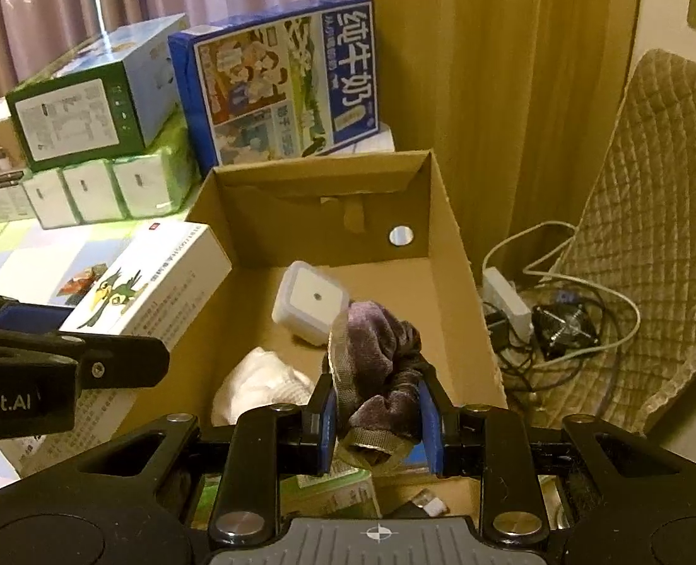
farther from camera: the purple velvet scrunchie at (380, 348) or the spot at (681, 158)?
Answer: the spot at (681, 158)
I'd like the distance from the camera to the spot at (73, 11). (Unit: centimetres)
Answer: 122 cm
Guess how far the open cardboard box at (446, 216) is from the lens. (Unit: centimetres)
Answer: 37 cm
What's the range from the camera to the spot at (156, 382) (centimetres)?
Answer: 16 cm
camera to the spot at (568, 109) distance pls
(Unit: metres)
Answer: 0.77 m
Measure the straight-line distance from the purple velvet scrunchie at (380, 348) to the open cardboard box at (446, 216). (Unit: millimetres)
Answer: 248 mm
